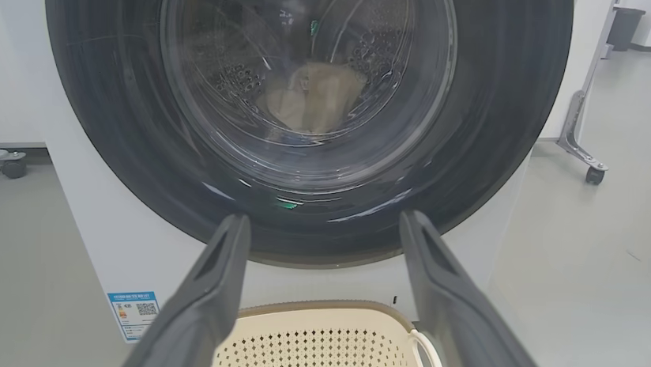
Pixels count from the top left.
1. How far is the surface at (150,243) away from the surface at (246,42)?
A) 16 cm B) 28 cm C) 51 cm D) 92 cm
B)
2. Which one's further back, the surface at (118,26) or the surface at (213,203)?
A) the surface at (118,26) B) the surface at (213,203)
B)
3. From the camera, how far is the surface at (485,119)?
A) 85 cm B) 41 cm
B)
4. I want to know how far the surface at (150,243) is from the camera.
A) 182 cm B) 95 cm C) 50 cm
C)
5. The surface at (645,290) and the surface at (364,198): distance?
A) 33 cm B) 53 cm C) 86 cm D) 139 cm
C)
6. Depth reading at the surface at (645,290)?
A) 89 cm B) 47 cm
A)
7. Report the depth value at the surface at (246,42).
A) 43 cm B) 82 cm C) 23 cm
A)
